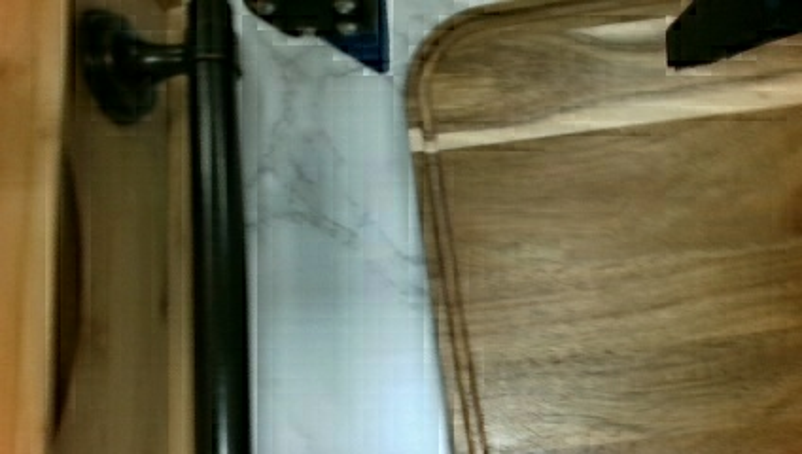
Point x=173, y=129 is 3.1 cm above the countertop.
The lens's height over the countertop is 31.2 cm.
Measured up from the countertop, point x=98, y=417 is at 9.0 cm.
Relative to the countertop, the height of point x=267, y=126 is 0.0 cm.
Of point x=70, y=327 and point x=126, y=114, point x=126, y=114 is lower.
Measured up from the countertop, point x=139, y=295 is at 5.9 cm.
